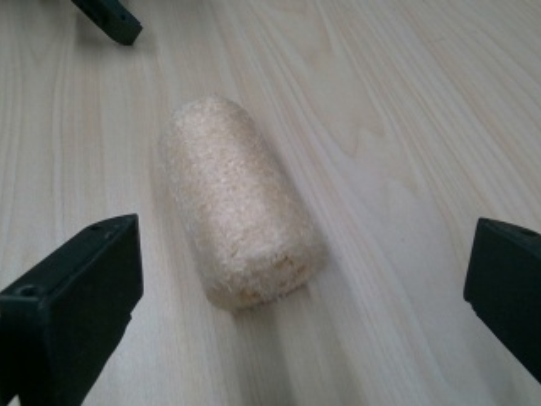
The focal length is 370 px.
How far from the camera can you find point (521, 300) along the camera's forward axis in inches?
3.00

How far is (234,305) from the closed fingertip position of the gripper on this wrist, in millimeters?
42

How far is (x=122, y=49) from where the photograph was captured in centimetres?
24.4

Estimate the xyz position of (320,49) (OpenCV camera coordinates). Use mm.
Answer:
(33, -102, 244)

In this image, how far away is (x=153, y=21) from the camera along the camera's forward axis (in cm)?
26.0

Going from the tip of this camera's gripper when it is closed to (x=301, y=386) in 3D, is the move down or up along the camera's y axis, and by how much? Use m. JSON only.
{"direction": "down", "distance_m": 0.062}

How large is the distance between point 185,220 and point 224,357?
0.057m

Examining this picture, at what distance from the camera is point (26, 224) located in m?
0.176

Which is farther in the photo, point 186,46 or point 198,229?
point 186,46

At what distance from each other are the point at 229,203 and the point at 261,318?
0.182 feet

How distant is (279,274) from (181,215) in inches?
1.77

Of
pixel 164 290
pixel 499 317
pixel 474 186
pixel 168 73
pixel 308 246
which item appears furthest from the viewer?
pixel 168 73

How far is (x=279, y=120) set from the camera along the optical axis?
21.1cm

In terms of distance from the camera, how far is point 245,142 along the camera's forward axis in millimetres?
145

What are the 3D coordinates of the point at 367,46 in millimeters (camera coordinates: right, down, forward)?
(65, -105, 246)

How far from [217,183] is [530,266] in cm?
9.5

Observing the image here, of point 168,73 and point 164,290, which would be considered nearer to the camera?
point 164,290

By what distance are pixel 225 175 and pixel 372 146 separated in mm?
101

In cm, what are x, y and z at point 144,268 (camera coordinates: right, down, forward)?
(-5.7, 2.9, 16.5)

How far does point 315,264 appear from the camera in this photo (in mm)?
138

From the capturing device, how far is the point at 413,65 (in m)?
0.237

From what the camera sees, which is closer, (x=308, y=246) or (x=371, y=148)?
(x=308, y=246)

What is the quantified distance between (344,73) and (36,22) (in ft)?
0.728

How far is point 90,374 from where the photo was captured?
0.069 m

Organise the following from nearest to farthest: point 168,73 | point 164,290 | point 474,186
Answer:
point 164,290, point 474,186, point 168,73

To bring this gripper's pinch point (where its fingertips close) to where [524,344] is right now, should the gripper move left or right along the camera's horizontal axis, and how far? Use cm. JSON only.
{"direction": "right", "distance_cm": 4.5}

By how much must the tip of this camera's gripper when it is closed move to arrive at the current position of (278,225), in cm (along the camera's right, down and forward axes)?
(-0.5, -0.1, 1.0)
